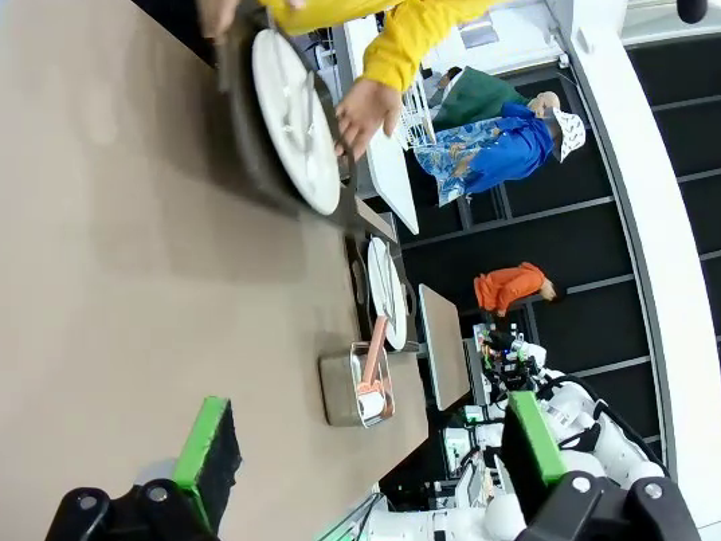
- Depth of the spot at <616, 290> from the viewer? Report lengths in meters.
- 3.525 m or so.
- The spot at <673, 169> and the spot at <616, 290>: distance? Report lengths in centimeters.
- They're about 109.6 cm apart.
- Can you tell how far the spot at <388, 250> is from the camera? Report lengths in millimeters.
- Somewhere near 1163 mm.
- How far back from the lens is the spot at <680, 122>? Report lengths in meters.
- I'd estimate 3.296 m.
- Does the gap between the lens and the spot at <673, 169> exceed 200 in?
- no
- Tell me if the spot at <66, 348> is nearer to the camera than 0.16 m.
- no
